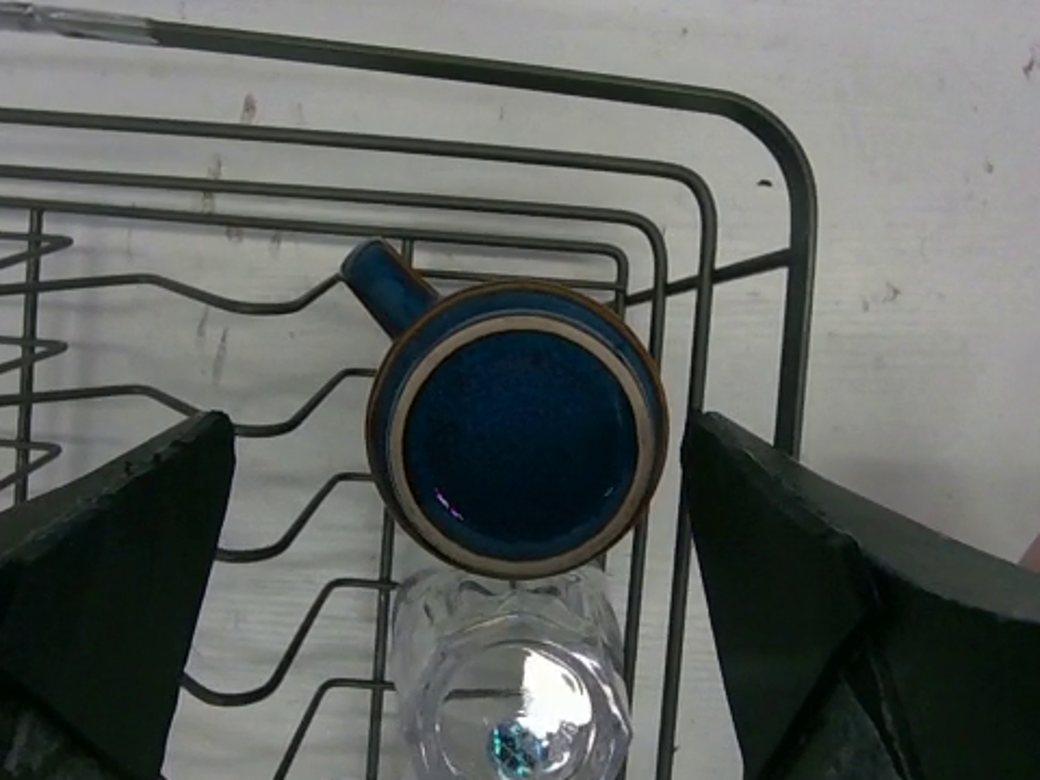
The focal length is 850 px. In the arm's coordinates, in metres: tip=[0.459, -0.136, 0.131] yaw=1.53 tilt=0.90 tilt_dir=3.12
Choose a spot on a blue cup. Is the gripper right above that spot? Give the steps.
Blue cup: pixel (518, 430)
Where the gripper would land: (455, 469)
Offset right in the image ≈ 0.012 m
Offset up in the image ≈ 0.007 m
Image right, in the arm's axes = (cos(yaw), sin(yaw)) = (cos(1.53), sin(1.53)) = (0.041, 0.999)
Image up, in the arm's axes = (-sin(yaw), cos(yaw)) = (-0.999, 0.041)
Move = offset right · image right + offset up · image up = 0.012 · (0.041, 0.999) + 0.007 · (-0.999, 0.041) = (-0.007, 0.012) m
Goal = tip + move = (0.459, -0.136) + (-0.007, 0.012) = (0.452, -0.124) m
Length of the move = √((-0.007)² + 0.012²) = 0.014 m
Lined up (within 0.02 m)? 0.014 < 0.02, so yes
